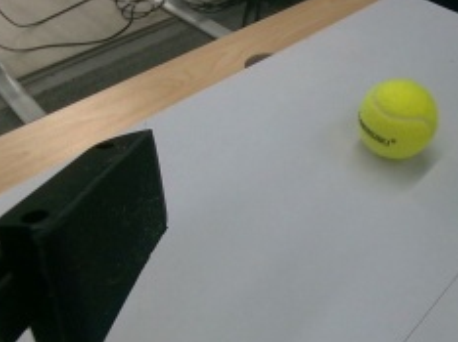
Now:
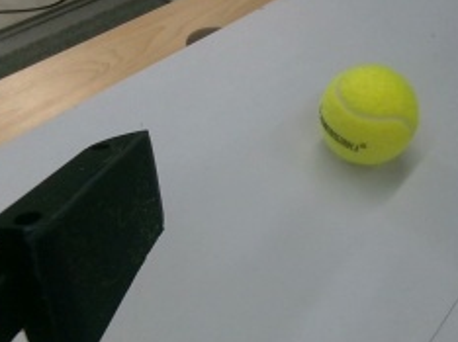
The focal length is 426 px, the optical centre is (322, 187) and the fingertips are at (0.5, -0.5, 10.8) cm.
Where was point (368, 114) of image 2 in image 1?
[398, 116]
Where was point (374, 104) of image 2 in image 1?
[403, 108]
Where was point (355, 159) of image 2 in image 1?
[386, 153]
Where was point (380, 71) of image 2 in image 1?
[408, 83]
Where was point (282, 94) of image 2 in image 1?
[326, 105]
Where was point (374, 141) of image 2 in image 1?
[403, 137]
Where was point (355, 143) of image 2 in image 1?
[387, 138]
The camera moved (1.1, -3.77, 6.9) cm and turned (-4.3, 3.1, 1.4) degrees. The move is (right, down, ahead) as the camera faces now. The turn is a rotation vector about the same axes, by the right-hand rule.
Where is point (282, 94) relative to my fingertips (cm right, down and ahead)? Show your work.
Same point in image 1: (326, 105)
Lens distortion: small
Without the rotation = (326, 105) rotated by (4.3, -3.1, -1.4) degrees = (300, 71)
Parallax in y = 71 - 94 = -23 px
Pixels from centre = 71 - 187 = -116 px
Depth = (focal length × move down - pixels from centre × move ahead) / parallax = (426 × (-3.77) - (-116) × 6.9) / (-23) = (-1606.02 - (-800.4)) / (-23) = -805.62 / (-23) = 35.0 cm
Right of the camera = (x - centre x) × depth / focal length = (282 - 322) × 35.0 / 426 = -3.3 cm
Down from the camera = (y - centre y) × depth / focal length = (94 - 187) × 35.0 / 426 = -7.6 cm
Offset = (right, down, depth) - fingertips = (-3.3, -7.6, 35.0) - (0.5, -0.5, 10.8) = (-3.8, -7.1, 24.2) cm
Between the fingers? no
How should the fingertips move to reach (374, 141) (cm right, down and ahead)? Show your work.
Same point in image 1: (403, 137)
Lens distortion: small
Without the rotation = (403, 137) rotated by (4.3, -3.1, -1.4) degrees = (379, 103)
Parallax in y = 103 - 141 = -38 px
Pixels from centre = 103 - 187 = -84 px
Depth = (focal length × move down - pixels from centre × move ahead) / parallax = (426 × (-3.77) - (-84) × 6.9) / (-38) = (-1606.02 - (-579.6)) / (-38) = -1026.42 / (-38) = 27.0 cm
Right of the camera = (x - centre x) × depth / focal length = (374 - 322) × 27.0 / 426 = 3.3 cm
Down from the camera = (y - centre y) × depth / focal length = (141 - 187) × 27.0 / 426 = -2.9 cm
Offset = (right, down, depth) - fingertips = (3.3, -2.9, 27.0) - (0.5, -0.5, 10.8) = (2.8, -2.4, 16.2) cm
Between the fingers? no
